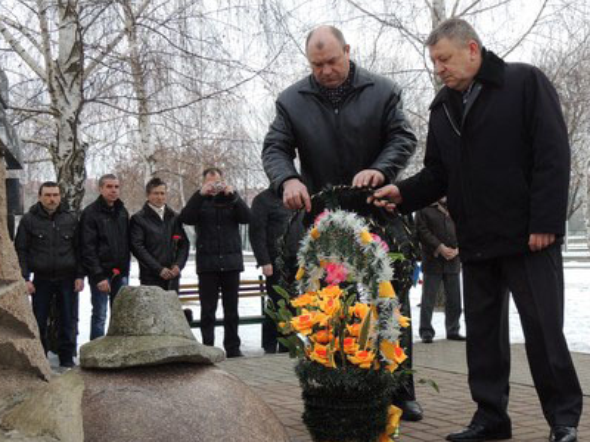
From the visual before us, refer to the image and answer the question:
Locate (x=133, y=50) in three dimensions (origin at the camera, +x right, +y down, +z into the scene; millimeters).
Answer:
(-2224, -2345, 12091)

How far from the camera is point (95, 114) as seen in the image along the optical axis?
44.3 ft

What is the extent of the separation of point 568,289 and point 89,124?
10321 millimetres

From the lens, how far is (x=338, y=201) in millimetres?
4628

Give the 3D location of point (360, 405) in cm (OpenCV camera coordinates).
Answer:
(32, 89, 414)

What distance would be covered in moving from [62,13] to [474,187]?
262 inches

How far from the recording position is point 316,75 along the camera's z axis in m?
4.91

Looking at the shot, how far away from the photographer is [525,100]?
15.1 ft

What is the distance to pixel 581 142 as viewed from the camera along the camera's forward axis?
1104 inches

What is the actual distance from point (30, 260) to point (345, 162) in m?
4.39

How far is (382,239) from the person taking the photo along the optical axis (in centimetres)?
452

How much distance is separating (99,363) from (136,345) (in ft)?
0.58

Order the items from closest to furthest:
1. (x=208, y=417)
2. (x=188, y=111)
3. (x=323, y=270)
(x=208, y=417) < (x=323, y=270) < (x=188, y=111)

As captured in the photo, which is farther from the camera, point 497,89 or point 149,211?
point 149,211

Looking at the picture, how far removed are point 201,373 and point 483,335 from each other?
68.5 inches

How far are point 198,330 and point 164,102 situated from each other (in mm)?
3411

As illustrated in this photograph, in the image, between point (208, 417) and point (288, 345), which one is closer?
point (208, 417)

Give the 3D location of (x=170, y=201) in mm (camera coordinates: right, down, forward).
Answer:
(-6025, -953, 42081)

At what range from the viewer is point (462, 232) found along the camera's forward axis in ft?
15.8

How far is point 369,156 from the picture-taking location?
500cm

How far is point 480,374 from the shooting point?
4.79 m

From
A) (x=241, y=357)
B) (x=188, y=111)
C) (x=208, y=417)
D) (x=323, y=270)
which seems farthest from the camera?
(x=188, y=111)

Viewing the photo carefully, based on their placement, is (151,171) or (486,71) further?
(151,171)
